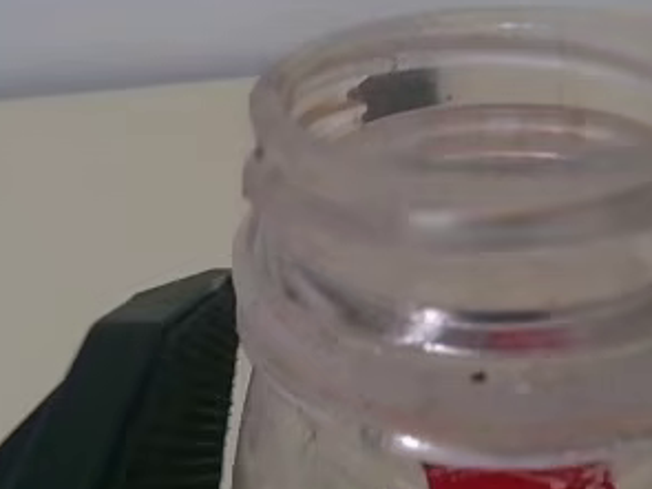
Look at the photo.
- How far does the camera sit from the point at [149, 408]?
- 7.1cm.
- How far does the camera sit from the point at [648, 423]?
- 7.0cm.
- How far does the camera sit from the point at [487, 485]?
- 7.1cm.
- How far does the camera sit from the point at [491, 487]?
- 7.1cm.
